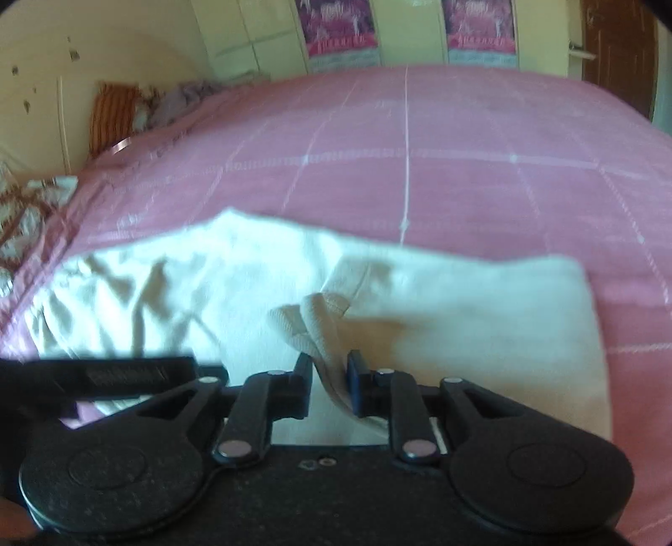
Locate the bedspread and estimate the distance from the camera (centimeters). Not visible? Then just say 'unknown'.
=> (420, 147), 40.0 cm
